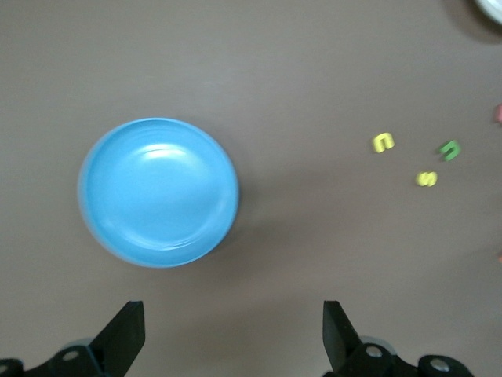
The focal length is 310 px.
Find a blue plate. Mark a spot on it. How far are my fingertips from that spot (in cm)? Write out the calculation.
Where the fingertips would meet: at (234, 307), depth ≈ 16.4 cm
Blue plate: at (159, 186), depth ≈ 40.8 cm
Ahead = object depth − fingertip depth = 40.8 − 16.4 = 24.4 cm
Right of the fingertips ≈ -11.5 cm
Down from the fingertips ≈ -7.0 cm
Distance = √(ahead² + right² + down²) = √(24.4² + (-11.5)² + (-7.0)²) = 27.9 cm
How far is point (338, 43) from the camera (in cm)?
40.3
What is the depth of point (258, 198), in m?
0.431
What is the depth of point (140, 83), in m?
0.389
